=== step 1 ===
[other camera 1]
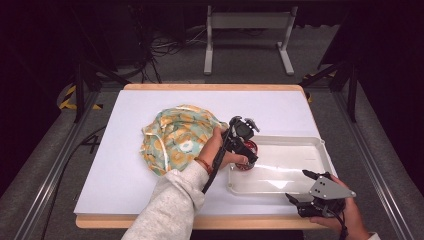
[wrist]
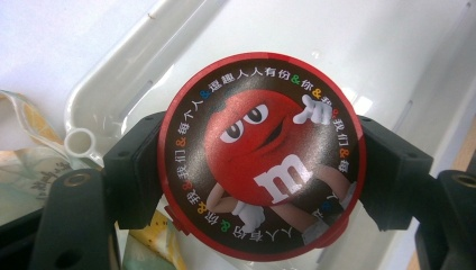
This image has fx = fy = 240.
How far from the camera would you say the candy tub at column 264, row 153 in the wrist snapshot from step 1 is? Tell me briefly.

3.3 inches.

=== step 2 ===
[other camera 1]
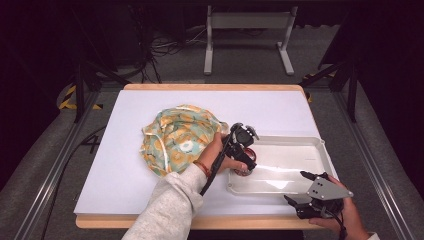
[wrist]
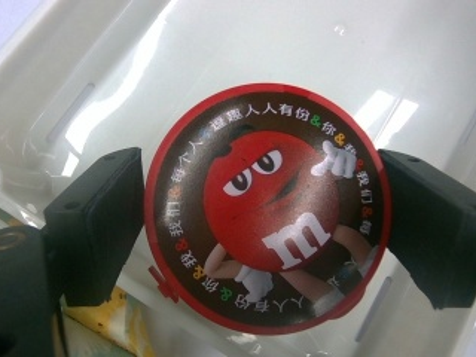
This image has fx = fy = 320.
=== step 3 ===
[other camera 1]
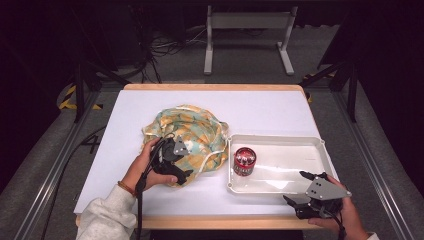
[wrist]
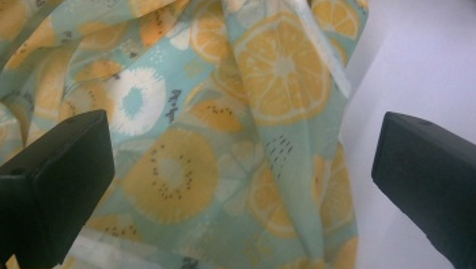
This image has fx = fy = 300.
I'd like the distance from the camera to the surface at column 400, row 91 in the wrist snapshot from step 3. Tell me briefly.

About 6.5 inches from the camera.

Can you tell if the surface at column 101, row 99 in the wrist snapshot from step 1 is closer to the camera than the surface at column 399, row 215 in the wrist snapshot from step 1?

no

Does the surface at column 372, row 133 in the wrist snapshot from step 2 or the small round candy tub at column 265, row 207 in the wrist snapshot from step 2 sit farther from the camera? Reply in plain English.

the surface at column 372, row 133 in the wrist snapshot from step 2

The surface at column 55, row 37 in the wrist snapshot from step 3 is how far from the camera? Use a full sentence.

The surface at column 55, row 37 in the wrist snapshot from step 3 sits about 6.8 inches away.

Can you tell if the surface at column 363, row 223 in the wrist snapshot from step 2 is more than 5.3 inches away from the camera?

no

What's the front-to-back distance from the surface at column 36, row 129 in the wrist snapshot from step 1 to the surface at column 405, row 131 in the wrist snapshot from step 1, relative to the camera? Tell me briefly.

by 1.9 inches

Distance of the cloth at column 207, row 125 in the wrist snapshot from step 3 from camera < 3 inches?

no

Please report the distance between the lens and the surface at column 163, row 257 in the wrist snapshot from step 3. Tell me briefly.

Close to 3.9 inches.

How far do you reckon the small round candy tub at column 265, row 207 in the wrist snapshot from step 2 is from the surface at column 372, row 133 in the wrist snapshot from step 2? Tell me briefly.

I'd say 4.6 inches.

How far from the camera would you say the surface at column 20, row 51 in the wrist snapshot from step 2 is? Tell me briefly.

4.7 inches from the camera.

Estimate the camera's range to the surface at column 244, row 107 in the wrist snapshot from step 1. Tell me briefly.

Around 3.3 inches.

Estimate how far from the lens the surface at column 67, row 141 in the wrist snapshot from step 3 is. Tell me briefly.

2.8 inches.

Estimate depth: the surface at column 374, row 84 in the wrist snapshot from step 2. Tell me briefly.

About 6.8 inches from the camera.

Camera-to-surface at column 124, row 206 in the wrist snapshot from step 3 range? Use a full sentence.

The camera is 5.1 inches from the surface at column 124, row 206 in the wrist snapshot from step 3.

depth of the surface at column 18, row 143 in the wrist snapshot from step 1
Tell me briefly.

The depth is 6.3 inches.

